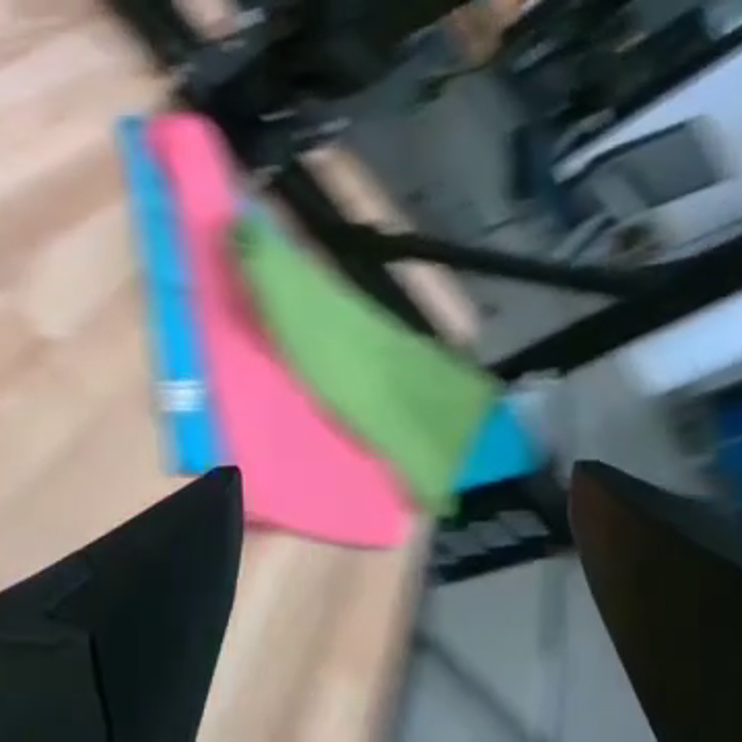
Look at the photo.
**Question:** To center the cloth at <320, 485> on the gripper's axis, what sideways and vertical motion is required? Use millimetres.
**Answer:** left 27 millimetres, down 188 millimetres

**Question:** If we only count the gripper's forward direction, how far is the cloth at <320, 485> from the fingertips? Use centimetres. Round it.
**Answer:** 34 centimetres

